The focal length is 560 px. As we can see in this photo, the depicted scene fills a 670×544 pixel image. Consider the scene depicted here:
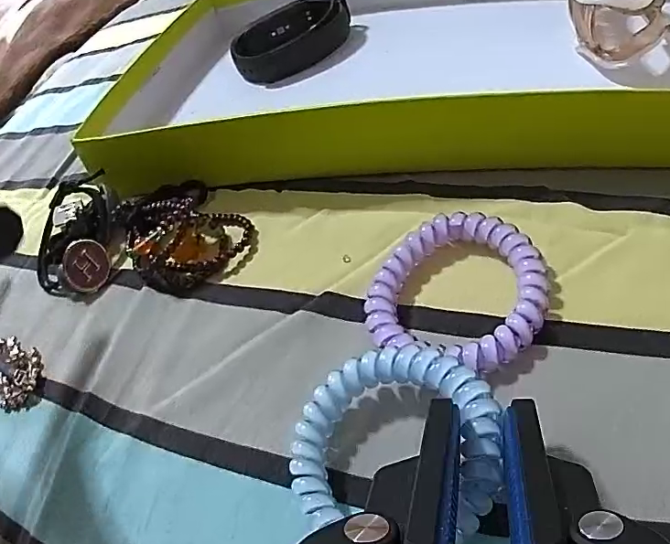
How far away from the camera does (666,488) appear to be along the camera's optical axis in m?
0.103

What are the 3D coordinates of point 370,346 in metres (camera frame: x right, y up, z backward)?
(0.009, -0.020, -0.155)

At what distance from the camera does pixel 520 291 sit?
0.144m

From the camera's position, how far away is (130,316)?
0.194 meters

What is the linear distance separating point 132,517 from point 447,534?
105 millimetres

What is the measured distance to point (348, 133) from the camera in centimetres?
18.5

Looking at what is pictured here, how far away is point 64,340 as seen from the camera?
19.8 centimetres

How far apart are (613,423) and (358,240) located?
98mm

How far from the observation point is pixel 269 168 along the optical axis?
0.680 ft

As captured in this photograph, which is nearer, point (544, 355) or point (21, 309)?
point (544, 355)

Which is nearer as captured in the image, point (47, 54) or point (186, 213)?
point (186, 213)

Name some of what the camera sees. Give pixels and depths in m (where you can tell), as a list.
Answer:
- clear scrunchie (618, 5)
- pale blue coil hair tie (333, 431)
- black band (288, 27)
- lime-green tray (425, 139): 0.178 m
- purple coil tie (457, 285)

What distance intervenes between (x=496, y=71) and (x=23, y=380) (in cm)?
22.3

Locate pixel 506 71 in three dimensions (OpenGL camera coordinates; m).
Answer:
(0.069, 0.085, -0.219)

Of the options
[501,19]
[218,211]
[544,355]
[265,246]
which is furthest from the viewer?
[501,19]

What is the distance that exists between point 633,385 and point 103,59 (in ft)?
1.357

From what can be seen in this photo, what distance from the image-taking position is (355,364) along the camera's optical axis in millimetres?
139

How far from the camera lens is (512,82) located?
0.698 feet
